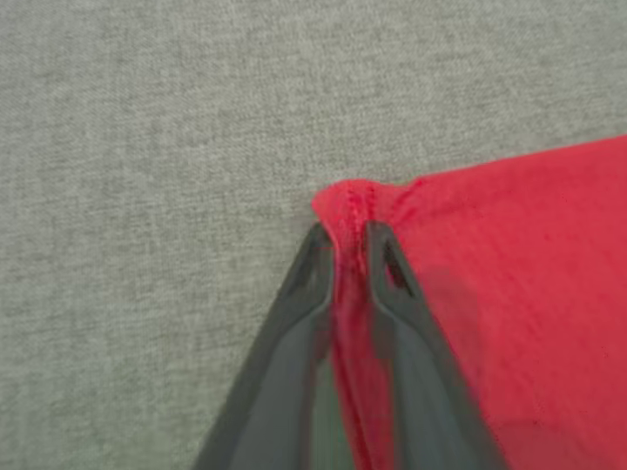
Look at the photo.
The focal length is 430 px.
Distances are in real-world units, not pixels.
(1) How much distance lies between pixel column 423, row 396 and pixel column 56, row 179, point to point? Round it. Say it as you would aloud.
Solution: Four inches.
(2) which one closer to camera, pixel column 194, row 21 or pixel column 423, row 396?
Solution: Pixel column 423, row 396.
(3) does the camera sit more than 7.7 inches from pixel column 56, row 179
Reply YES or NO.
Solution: NO.
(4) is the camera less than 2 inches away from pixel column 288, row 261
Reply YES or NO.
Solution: NO.
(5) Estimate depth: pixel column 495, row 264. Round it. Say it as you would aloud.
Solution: Four inches.
